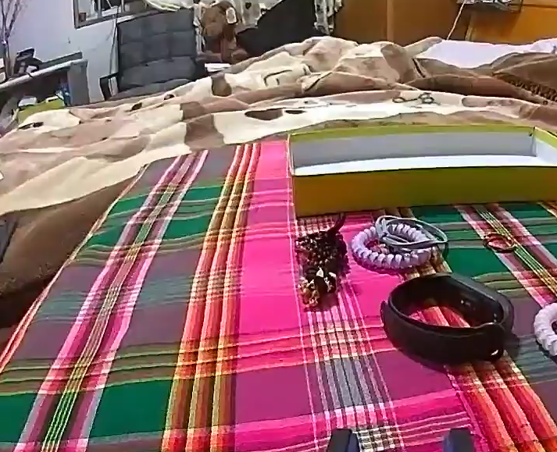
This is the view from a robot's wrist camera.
Question: How far apart, point to point, are the plaid cloth seen at (x=177, y=382) and the dark beaded clip seen at (x=322, y=261)?
a: 11.6 cm
b: 5.0 cm
c: 7.6 cm
Answer: a

Question: In terms of depth, which comes first from the camera: the spot at pixel (x=222, y=17) or the dark beaded clip seen at (x=322, y=261)?
a: the dark beaded clip seen at (x=322, y=261)
b: the spot at pixel (x=222, y=17)
Answer: a

Question: Check whether the distance from the camera to the spot at pixel (x=111, y=19) exceeds 100 cm.
a: Yes
b: No
Answer: a

Question: Please determine how far apart the empty yellow box seen at (x=447, y=183) and the spot at pixel (x=141, y=370) are.
a: 53.5 cm
b: 13.5 cm
c: 26.9 cm
Answer: c

Question: how far away is the spot at pixel (x=192, y=338) from the camera in this shot
a: 13.2 cm
b: 24.8 cm
c: 46.8 cm
Answer: b

Question: Give me the depth of the plaid cloth seen at (x=177, y=382).
a: 32.9 cm
b: 21.6 cm
Answer: b

Question: Which is further into the scene, the spot at pixel (x=141, y=370) or the empty yellow box seen at (x=447, y=183)?
a: the spot at pixel (x=141, y=370)
b: the empty yellow box seen at (x=447, y=183)
Answer: b

